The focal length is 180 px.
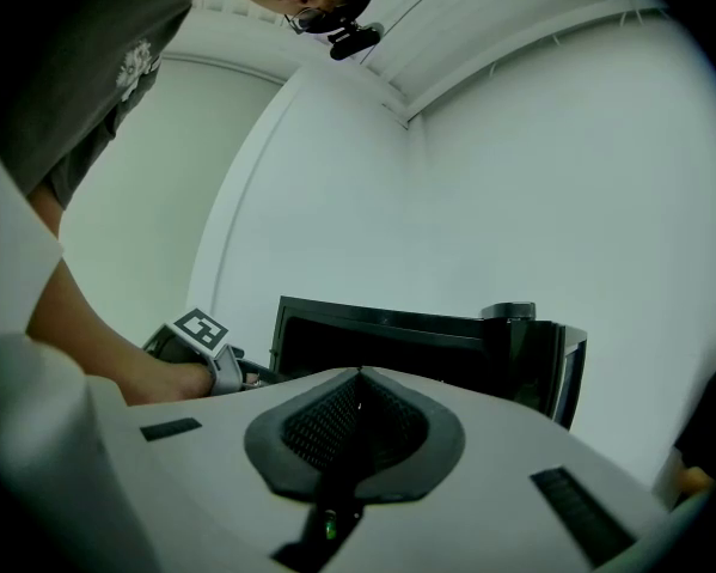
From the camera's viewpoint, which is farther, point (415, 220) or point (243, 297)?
point (415, 220)

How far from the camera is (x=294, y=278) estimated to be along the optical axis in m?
0.731

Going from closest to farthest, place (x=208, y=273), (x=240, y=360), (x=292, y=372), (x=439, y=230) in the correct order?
(x=240, y=360)
(x=292, y=372)
(x=208, y=273)
(x=439, y=230)

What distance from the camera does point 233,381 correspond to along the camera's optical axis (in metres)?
0.159

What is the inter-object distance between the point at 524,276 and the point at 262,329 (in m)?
1.063

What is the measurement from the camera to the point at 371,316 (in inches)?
9.32

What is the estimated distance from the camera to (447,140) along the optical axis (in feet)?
2.986

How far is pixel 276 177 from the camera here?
0.697 metres

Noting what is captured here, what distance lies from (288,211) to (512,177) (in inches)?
41.21

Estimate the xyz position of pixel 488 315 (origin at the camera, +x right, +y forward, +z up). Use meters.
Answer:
(0.132, 0.160, -0.030)

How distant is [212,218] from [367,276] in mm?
722

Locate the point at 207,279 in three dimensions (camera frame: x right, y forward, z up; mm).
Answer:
(-538, 548, 22)

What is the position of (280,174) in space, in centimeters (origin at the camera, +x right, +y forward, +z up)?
(-35.4, 70.5, 50.2)

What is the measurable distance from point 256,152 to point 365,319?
2.879 feet

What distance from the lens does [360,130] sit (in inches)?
37.42

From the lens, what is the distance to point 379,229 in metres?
0.967

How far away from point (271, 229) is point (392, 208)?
69.7 centimetres

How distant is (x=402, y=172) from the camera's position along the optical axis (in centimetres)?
110.7

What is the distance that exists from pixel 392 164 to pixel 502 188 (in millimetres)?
713

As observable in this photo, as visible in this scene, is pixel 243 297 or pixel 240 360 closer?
pixel 240 360

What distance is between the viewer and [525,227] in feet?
1.882

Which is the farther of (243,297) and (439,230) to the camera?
(439,230)

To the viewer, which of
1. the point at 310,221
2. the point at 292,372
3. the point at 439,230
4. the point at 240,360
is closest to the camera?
the point at 240,360
